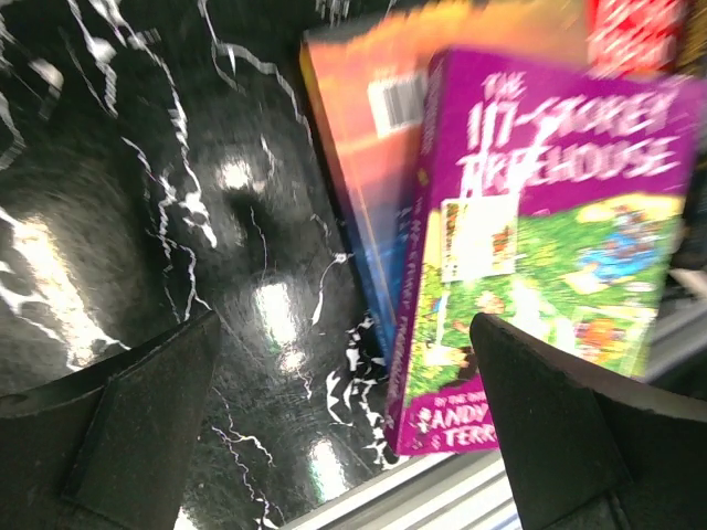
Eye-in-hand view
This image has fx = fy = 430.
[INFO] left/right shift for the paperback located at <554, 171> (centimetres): right: 9.5
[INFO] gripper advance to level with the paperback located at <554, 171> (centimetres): 8.4
